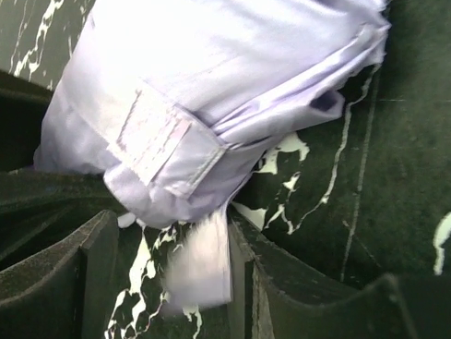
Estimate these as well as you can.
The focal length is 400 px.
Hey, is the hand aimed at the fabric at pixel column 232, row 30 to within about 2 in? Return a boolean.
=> False
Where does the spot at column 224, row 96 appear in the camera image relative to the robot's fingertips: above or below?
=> Above.
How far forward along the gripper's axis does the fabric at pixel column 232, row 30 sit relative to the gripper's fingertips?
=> About 6 mm.
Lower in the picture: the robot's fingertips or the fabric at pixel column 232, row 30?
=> The robot's fingertips.
